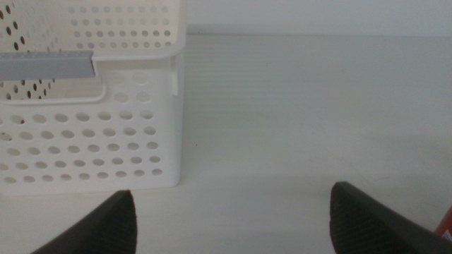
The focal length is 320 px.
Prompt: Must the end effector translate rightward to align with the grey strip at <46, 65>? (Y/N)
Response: N

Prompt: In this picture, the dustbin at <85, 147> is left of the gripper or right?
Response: Left

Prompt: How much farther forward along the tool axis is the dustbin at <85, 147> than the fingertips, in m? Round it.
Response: About 0.14 meters

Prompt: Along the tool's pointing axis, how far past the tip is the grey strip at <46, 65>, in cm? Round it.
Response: About 10 centimeters

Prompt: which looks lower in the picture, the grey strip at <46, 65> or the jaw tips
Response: The jaw tips

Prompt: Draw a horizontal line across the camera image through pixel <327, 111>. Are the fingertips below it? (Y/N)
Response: Y

